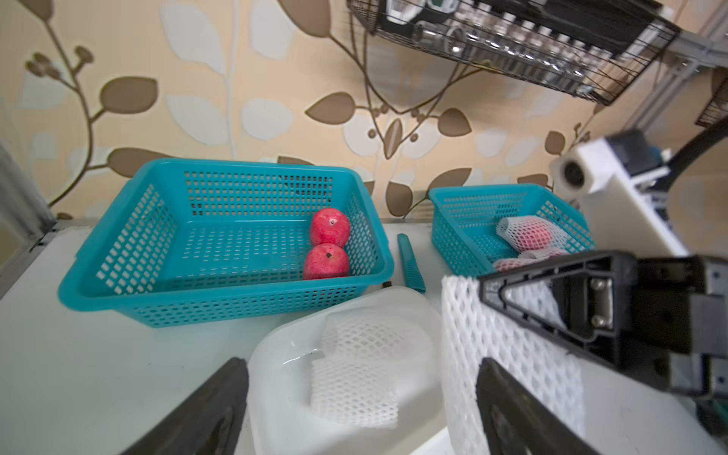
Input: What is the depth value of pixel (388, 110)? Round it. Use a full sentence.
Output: In camera coordinates, pixel (388, 110) has a depth of 46 centimeters.
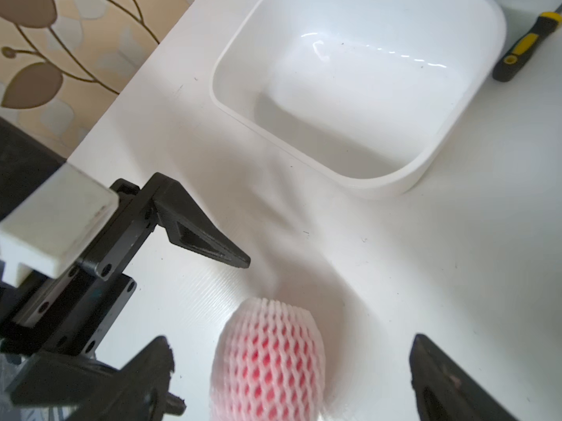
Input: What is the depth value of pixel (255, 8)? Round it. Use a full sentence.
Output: In camera coordinates, pixel (255, 8) has a depth of 28 centimeters.
